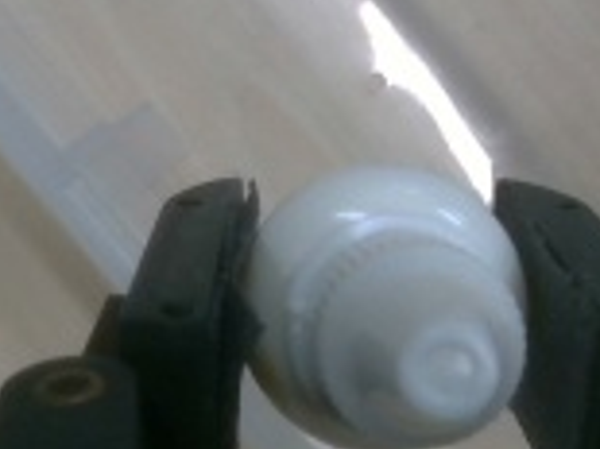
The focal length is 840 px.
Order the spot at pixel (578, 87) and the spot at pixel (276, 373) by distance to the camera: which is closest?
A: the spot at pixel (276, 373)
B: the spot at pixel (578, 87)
A
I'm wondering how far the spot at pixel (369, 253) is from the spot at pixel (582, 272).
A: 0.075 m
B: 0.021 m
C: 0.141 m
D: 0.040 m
B
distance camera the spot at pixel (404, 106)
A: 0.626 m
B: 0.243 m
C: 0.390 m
B
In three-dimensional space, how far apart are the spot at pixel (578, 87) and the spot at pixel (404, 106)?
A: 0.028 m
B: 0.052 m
B
